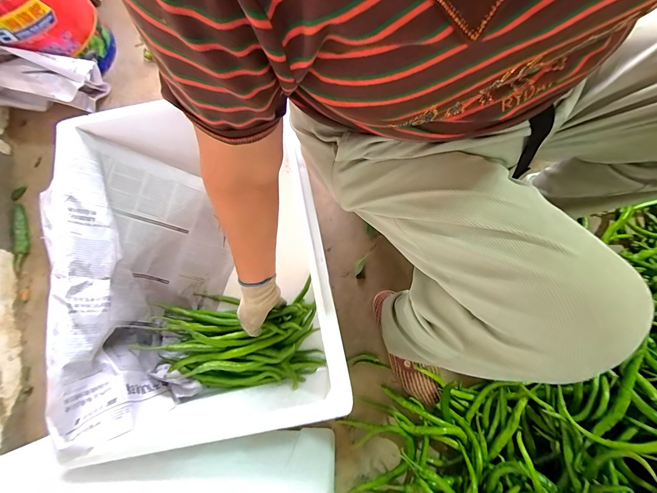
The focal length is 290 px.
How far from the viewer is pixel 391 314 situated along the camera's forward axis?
54.2 centimetres

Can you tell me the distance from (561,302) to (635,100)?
12.56 inches

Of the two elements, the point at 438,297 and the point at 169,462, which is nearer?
the point at 438,297

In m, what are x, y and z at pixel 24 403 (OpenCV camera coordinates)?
(-0.685, 0.352, 0.661)

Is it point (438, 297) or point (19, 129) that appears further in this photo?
point (19, 129)

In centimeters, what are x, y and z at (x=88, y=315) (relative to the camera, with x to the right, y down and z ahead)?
(-38.7, 11.2, 47.3)

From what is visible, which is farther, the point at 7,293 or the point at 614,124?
the point at 7,293

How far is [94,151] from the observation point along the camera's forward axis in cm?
53.7

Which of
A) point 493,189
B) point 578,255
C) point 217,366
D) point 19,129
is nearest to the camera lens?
point 578,255

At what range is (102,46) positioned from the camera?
2.636 feet

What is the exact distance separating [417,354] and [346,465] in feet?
1.130

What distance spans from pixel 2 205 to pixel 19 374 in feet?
1.338

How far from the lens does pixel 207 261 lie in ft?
2.214

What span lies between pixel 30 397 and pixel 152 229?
49.2cm

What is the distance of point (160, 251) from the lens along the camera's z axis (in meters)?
0.647

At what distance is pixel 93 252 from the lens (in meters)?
0.507

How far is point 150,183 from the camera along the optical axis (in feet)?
2.008

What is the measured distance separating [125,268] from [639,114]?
820mm

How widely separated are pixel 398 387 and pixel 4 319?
90.6 cm

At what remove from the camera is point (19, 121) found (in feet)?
2.562

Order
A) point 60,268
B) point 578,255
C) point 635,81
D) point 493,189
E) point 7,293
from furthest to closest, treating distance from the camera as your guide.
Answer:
point 7,293 → point 60,268 → point 635,81 → point 493,189 → point 578,255

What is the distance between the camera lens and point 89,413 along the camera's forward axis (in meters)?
0.445

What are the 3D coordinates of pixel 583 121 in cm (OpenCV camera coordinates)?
(33.7, -16.5, 38.9)
